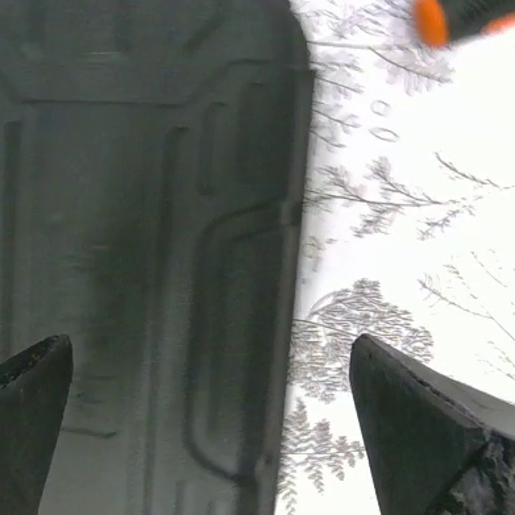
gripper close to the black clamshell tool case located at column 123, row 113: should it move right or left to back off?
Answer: Right
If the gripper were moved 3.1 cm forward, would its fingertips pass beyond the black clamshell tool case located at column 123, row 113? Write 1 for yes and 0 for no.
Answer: 0
